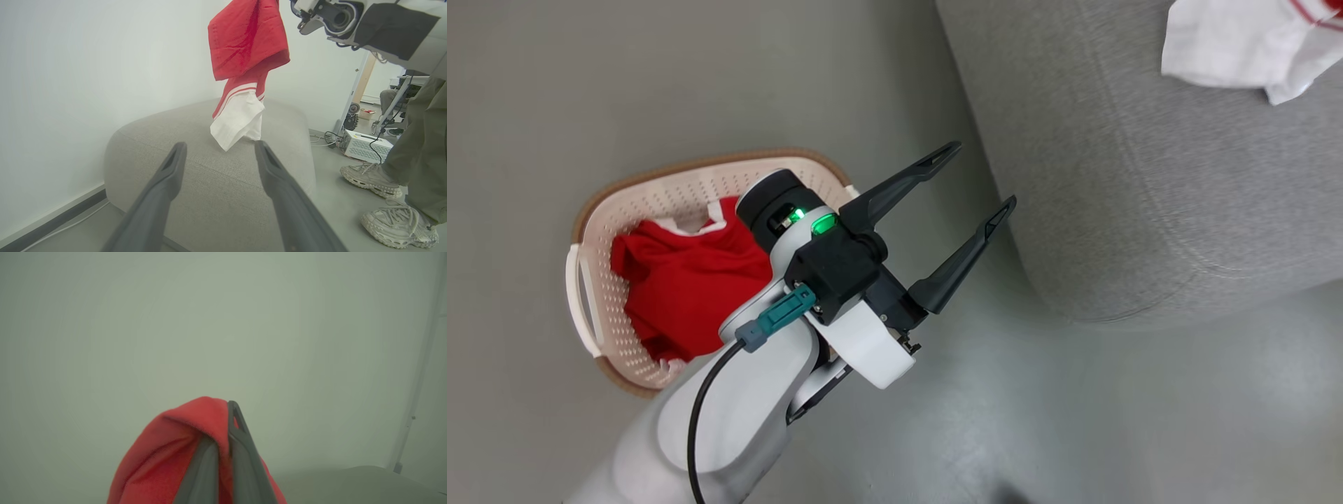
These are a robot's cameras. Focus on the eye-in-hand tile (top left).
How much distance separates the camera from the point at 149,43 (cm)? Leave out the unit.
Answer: 63.1
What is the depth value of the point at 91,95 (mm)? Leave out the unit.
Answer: 509
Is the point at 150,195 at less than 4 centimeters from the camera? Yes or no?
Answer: No
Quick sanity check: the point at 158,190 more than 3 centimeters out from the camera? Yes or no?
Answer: Yes
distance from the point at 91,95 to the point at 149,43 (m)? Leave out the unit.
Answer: 0.286
